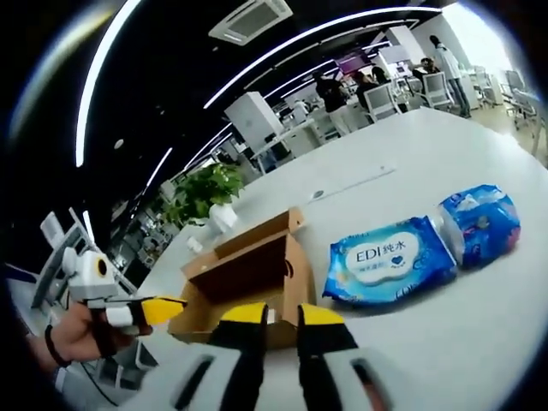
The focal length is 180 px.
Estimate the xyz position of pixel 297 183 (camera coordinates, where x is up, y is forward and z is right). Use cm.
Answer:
(14.8, 71.9, 6.3)

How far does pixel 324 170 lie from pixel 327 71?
616.2cm

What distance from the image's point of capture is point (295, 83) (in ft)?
16.01

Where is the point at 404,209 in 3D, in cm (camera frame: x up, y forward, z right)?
(2.1, 28.8, 23.4)

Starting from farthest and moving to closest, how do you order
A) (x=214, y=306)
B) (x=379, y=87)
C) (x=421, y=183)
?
1. (x=379, y=87)
2. (x=214, y=306)
3. (x=421, y=183)

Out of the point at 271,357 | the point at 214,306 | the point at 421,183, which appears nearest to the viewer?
the point at 271,357

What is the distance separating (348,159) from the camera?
622mm

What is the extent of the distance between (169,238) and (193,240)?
5.15m

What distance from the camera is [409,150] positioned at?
41.8 cm

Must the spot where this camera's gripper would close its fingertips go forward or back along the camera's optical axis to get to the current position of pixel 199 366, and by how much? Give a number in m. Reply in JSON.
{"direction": "back", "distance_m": 0.089}

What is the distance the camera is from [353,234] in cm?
33.0

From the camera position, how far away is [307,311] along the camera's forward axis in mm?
97

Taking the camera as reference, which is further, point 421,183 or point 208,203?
point 208,203

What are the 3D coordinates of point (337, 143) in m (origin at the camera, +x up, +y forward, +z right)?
(0.406, 0.860, 0.293)

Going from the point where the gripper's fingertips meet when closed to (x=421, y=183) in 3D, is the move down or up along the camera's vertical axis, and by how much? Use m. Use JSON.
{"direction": "up", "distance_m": 0.135}

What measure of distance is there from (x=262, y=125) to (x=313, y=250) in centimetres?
547.5

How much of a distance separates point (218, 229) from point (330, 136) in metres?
2.76

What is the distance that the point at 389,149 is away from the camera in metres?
0.49

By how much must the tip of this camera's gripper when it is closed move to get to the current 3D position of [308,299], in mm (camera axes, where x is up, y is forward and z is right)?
(-59, 115, 27)

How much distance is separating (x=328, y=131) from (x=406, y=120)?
95.05 inches

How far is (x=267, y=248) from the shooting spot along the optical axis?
0.32 meters

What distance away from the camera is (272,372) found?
194mm

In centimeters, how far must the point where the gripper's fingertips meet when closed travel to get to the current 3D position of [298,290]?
10.8

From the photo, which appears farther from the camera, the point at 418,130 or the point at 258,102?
the point at 258,102

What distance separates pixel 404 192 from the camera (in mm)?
319

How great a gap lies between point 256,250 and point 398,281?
9.45 inches
